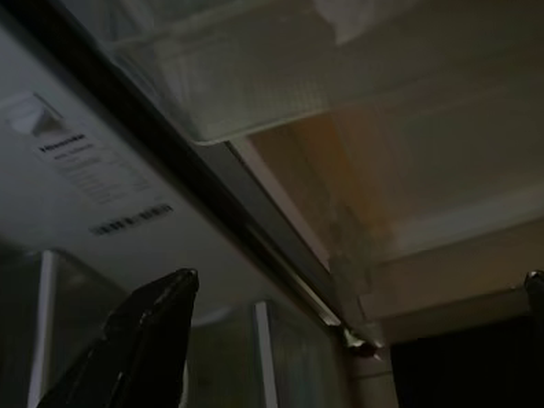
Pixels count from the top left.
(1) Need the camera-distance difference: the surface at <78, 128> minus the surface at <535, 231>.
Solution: approx. -5.8 inches
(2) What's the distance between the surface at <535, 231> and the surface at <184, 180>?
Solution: approx. 12.1 inches
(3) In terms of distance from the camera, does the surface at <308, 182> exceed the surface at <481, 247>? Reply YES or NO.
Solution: NO
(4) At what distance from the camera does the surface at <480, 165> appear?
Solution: approx. 16.7 inches
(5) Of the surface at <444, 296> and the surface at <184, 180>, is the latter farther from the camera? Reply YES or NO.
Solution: NO
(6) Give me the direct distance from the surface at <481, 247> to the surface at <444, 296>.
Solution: approx. 2.2 inches
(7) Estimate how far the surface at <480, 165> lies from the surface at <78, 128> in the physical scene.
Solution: approx. 11.3 inches
